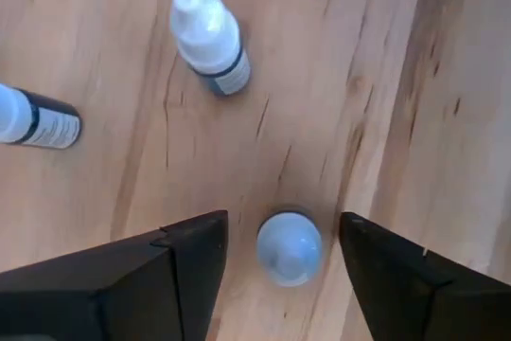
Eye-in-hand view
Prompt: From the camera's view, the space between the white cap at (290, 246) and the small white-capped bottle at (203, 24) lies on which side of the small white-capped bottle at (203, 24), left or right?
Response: right

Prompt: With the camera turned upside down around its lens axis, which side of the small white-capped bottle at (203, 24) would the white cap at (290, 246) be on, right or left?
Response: left

